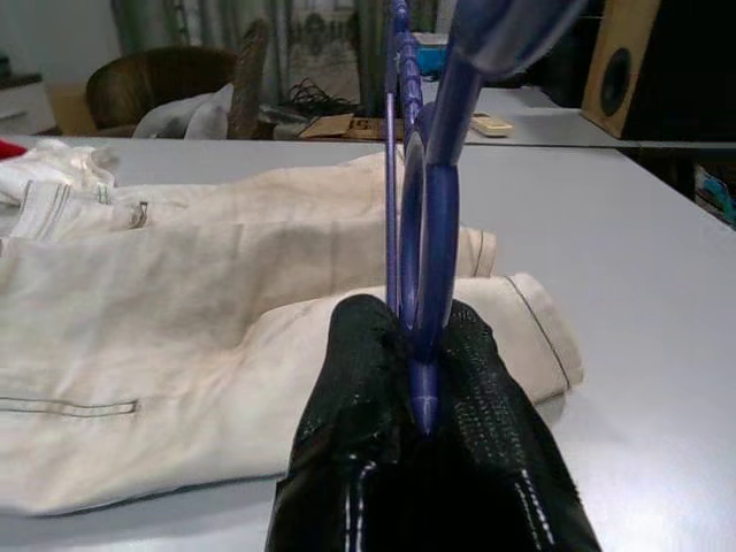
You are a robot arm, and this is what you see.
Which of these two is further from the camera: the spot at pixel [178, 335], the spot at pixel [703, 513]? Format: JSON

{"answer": "spot at pixel [178, 335]"}

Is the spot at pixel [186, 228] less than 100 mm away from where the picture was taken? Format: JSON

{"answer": false}

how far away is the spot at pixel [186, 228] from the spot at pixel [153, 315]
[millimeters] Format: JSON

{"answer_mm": 67}

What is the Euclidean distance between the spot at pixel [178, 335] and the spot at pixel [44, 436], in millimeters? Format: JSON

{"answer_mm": 92}

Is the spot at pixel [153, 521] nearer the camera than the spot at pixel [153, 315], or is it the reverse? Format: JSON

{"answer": "spot at pixel [153, 521]"}

